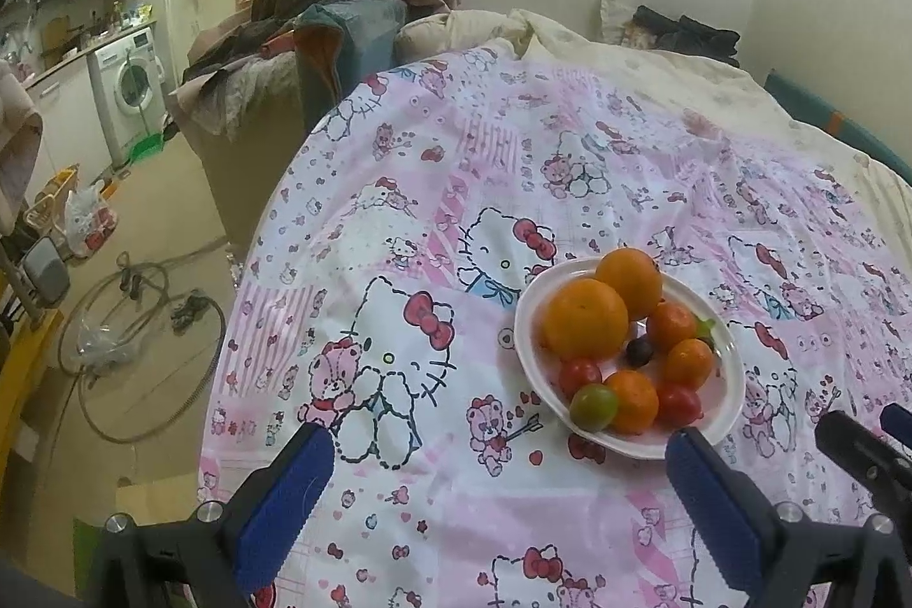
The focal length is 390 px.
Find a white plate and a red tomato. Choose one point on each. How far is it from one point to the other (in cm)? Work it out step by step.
White plate: pixel (720, 396), depth ≈ 27.4 cm
Red tomato: pixel (579, 370), depth ≈ 26.0 cm
Offset across the image ≈ 12.6 cm
Depth offset = 27.4 - 26.0 = 1.4 cm
Straight-line distance = sqrt(offset across the image^2 + depth offset^2) = sqrt(12.6^2 + 1.4^2) = 12.7 cm
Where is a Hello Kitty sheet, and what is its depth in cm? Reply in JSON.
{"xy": [476, 552], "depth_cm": 19.0}
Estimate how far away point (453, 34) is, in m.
0.709
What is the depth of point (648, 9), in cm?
114.5
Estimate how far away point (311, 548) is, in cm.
16.6
